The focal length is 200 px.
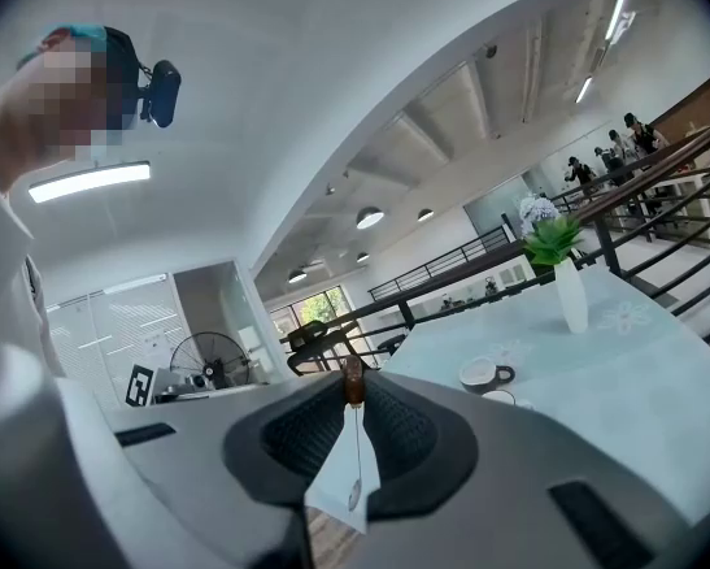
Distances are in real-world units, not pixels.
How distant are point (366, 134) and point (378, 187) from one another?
169.82 inches

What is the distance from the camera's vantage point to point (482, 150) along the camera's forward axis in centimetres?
464.0

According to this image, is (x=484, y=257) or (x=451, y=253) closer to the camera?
(x=484, y=257)

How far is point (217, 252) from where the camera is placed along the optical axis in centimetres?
248.2

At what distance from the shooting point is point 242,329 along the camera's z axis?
3.118 metres

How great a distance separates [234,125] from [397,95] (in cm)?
229.0

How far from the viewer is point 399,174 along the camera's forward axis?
5175mm

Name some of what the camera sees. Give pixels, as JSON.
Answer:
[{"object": "spoon", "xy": [351, 381]}]

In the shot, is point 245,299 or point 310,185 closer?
point 310,185

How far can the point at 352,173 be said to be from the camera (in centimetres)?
410.0

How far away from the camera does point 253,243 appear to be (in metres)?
2.574

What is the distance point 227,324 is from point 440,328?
3.881 meters

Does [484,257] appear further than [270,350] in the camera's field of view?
No

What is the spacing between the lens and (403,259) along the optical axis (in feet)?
24.837

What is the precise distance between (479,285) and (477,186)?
10.603 feet

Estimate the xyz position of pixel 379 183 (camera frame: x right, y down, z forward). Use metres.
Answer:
(0.697, -2.807, 5.044)

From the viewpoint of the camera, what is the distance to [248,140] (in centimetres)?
211.0

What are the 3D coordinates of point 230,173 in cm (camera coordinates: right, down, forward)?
(-203.3, -178.3, 257.6)
